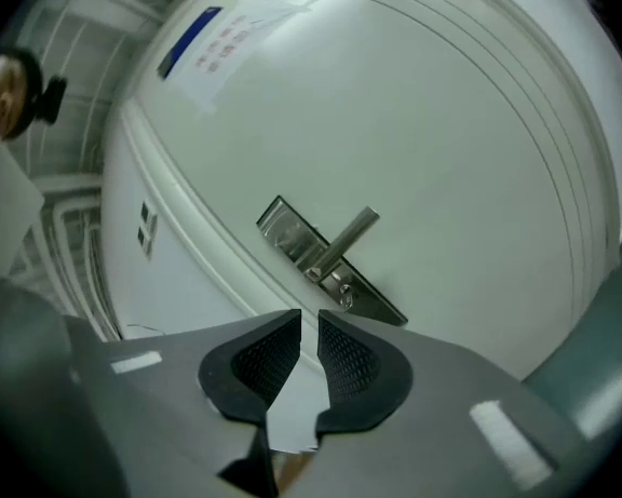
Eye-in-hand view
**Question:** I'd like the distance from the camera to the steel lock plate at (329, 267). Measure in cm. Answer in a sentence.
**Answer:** Seen from the camera, the steel lock plate at (329, 267) lies at a depth of 24.0 cm.

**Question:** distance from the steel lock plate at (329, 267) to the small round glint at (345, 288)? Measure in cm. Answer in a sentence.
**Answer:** The Euclidean distance from the steel lock plate at (329, 267) to the small round glint at (345, 288) measures 5.5 cm.

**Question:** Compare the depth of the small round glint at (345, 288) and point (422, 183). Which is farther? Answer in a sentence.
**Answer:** Comparing point (422, 183) and the small round glint at (345, 288), the more distant object is the small round glint at (345, 288).

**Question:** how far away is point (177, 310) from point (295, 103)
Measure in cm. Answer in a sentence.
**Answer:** Taking depth into account, point (295, 103) and point (177, 310) are 68.5 cm apart.

